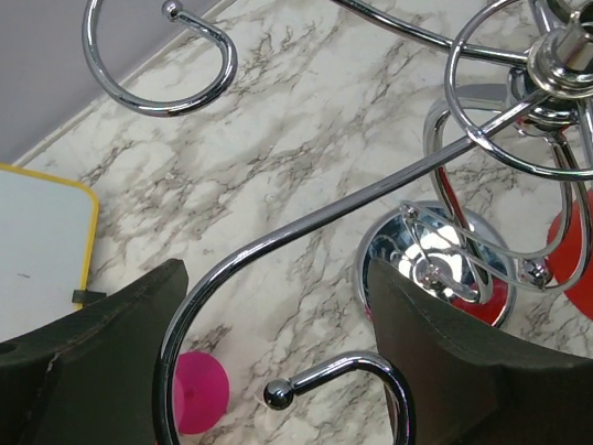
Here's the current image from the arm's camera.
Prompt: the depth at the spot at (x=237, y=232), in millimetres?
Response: approximately 458 mm

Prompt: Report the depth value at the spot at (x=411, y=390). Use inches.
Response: approximately 3.8 in

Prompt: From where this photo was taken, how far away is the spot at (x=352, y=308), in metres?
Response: approximately 0.416 m

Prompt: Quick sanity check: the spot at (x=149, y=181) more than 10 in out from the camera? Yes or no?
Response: yes

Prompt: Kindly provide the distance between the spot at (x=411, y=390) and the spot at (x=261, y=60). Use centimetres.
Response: approximately 48.4 cm

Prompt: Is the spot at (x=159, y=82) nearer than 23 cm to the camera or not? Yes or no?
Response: no

